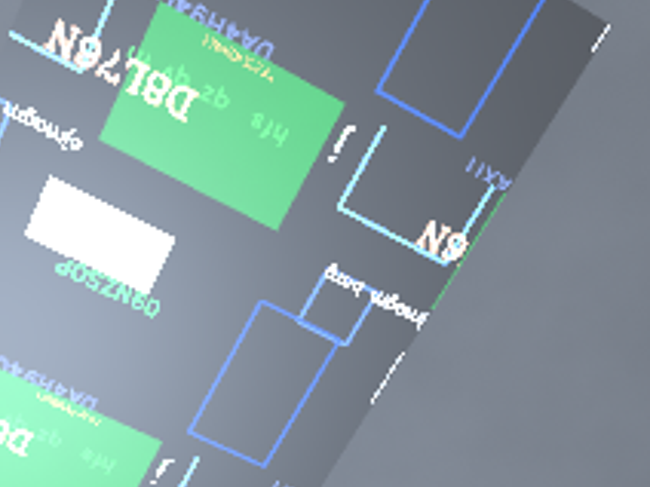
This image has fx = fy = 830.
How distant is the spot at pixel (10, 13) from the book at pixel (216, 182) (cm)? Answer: 8.3 centimetres
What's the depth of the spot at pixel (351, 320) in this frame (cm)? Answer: 26.1 centimetres
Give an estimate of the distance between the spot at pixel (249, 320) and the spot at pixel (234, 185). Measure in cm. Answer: 4.2 centimetres
